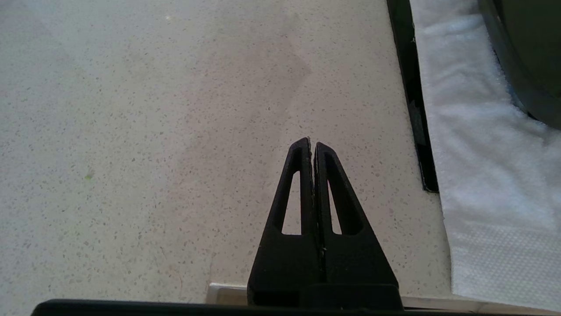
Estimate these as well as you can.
- Find the distance between the countertop at (154, 132) and the camera.
- roughly 321 millimeters
- Looking at this photo, what's the depth of the spot at pixel (86, 294)?
- roughly 246 millimeters
- what depth is the spot at pixel (490, 179) at
- roughly 284 millimeters
- Length of the straight line joining the countertop at (154, 132) and the spot at pixel (139, 298)?
- roughly 171 millimeters
- Need depth of the spot at pixel (457, 302) from the camera.
- roughly 244 millimeters
- what's the real distance the spot at pixel (86, 294) to the spot at pixel (47, 27)
- roughly 399 millimeters
- how far behind the spot at pixel (139, 298), depth-wise, is the spot at pixel (73, 172)?
- roughly 56 millimeters
- Which sits in front relative to the camera, the spot at pixel (47, 27) or the spot at pixel (24, 92)?
- the spot at pixel (24, 92)
